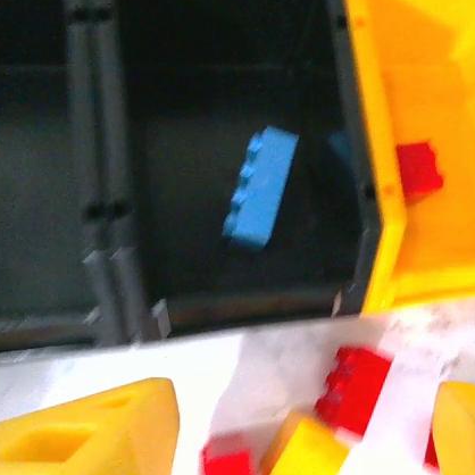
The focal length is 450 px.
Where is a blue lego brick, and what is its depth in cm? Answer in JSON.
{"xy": [249, 224], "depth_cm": 23.9}
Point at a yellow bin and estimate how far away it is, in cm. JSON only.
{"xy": [456, 68], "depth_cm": 31.3}
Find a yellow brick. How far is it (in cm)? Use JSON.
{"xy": [301, 463], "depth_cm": 22.8}
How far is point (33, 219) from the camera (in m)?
0.24
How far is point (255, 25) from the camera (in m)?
0.25
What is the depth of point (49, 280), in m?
0.24
